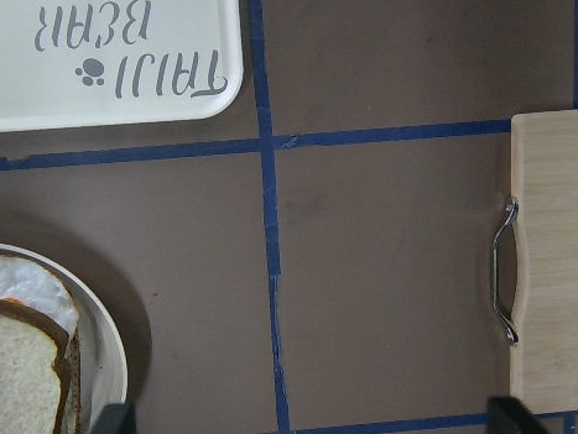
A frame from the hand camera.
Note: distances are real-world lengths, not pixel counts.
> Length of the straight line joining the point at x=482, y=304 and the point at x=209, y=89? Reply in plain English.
Going straight from the point at x=482, y=304 to the point at x=209, y=89 covers 11 in.
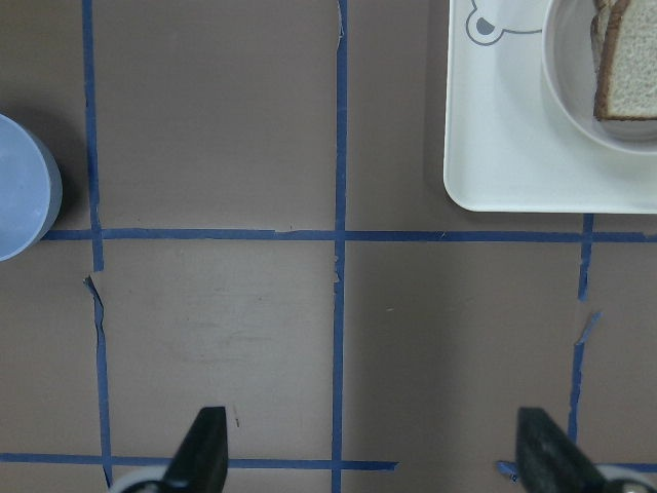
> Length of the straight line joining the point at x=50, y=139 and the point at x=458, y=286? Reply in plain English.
Going straight from the point at x=50, y=139 to the point at x=458, y=286 covers 17 in.
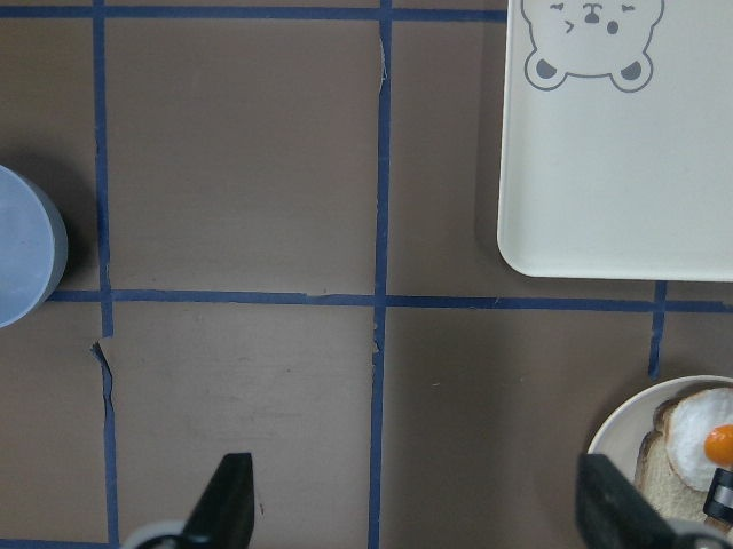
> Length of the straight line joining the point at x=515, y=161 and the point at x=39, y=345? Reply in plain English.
Going straight from the point at x=515, y=161 to the point at x=39, y=345 covers 18 in.
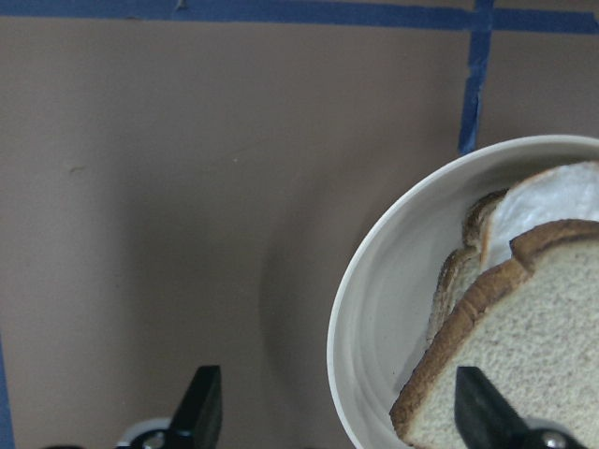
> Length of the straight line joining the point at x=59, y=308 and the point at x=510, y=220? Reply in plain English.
Going straight from the point at x=59, y=308 to the point at x=510, y=220 covers 9 in.
